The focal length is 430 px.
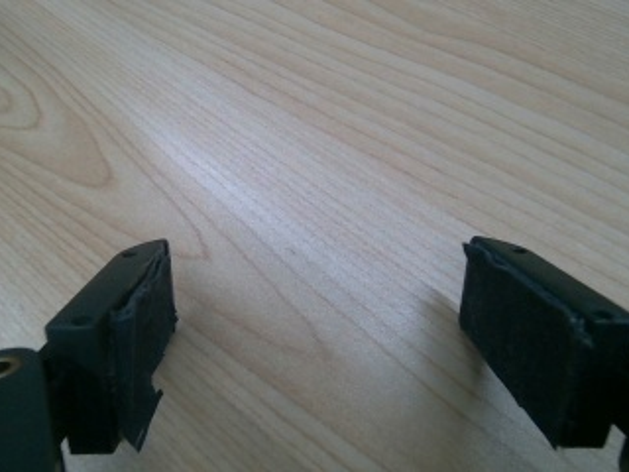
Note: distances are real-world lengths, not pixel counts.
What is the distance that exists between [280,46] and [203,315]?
0.10 metres

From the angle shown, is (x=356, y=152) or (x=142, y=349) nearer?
(x=142, y=349)

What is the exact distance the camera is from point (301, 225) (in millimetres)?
119

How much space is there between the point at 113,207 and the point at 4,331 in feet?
0.14

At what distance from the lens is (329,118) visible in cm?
14.0

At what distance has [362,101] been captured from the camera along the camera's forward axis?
145 millimetres

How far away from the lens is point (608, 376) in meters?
0.06

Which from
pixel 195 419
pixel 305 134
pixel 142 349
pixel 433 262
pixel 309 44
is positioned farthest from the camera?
pixel 309 44

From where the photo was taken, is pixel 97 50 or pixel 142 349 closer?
pixel 142 349

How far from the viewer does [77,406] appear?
6.0 centimetres

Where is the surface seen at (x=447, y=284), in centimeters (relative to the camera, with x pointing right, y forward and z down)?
(3.4, 11.3, 1.2)

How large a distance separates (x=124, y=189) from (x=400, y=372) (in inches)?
3.56

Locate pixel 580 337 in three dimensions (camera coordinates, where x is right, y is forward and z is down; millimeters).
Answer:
(37, 62, 14)

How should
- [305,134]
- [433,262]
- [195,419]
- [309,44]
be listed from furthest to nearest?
[309,44]
[305,134]
[433,262]
[195,419]

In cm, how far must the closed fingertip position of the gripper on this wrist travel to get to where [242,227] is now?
2.3

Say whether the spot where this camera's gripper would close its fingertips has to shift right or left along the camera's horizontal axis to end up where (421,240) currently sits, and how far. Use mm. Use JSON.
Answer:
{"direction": "right", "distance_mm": 29}

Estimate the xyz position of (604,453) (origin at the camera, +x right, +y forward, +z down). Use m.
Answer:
(0.053, 0.082, 0.040)

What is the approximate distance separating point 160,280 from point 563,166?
12.2cm

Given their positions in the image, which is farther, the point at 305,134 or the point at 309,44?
the point at 309,44

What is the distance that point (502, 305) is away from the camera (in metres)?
0.08

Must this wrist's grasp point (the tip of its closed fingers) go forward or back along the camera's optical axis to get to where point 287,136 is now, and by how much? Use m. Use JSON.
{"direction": "forward", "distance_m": 0.022}

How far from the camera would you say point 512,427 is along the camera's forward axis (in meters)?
0.10

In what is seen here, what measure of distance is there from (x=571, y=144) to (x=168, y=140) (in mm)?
127

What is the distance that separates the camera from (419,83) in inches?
5.93

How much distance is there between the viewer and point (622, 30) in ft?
0.56

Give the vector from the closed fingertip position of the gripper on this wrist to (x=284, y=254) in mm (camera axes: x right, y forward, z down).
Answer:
(-9, 2, -1)

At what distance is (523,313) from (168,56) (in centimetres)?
14.2
